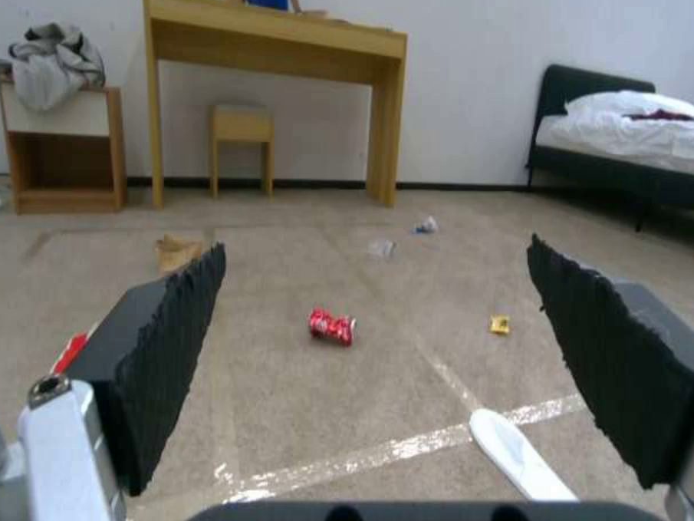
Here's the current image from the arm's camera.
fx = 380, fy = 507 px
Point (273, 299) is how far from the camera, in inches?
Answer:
around 48.1 in
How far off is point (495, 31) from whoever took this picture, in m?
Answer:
around 2.929 m
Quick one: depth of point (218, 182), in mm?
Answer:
around 2392 mm
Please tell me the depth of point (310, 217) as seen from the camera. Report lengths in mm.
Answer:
around 2040 mm
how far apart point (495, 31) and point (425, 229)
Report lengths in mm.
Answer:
around 1712 mm
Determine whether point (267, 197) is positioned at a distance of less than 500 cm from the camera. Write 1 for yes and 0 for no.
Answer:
1
